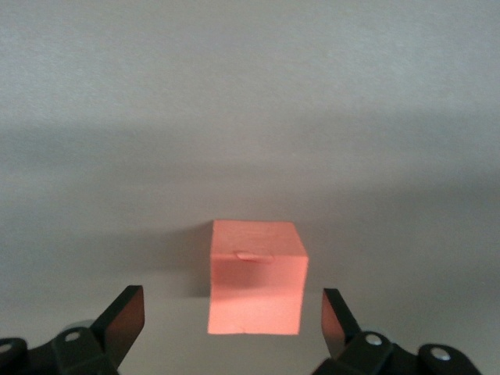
the red-pink block vertical misalignment, end effector frame ... Up 0.7 inches
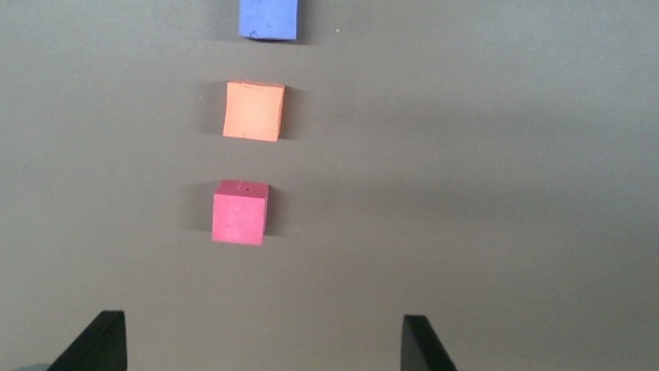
the orange block @ <254, 104> vertical misalignment, end effector frame ... Up 3.8 inches
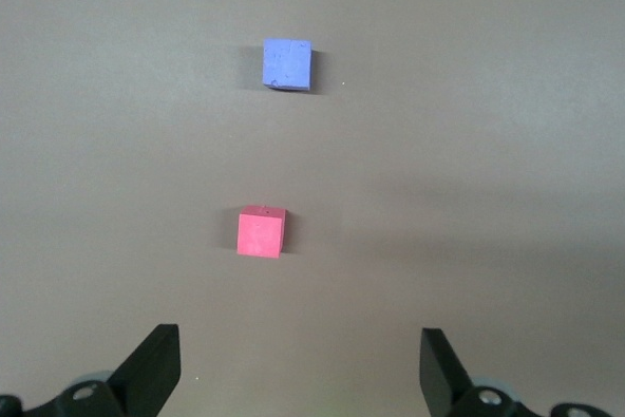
the purple-blue block @ <286, 68> vertical misalignment, end effector frame ... Up 7.8 inches
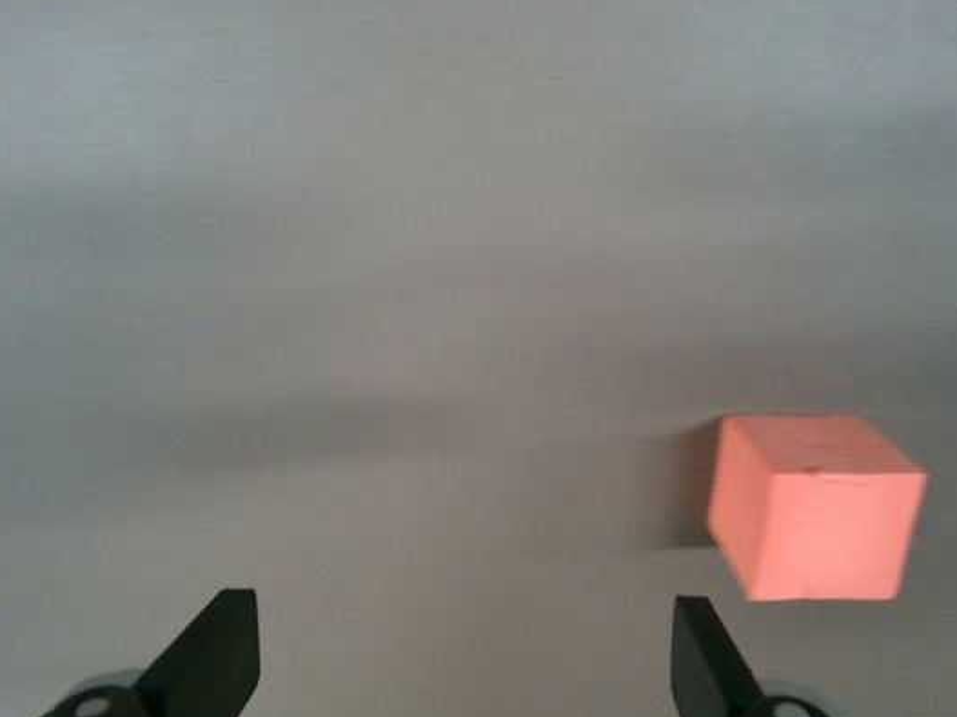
the orange block vertical misalignment, end effector frame ... Up 0.1 inches
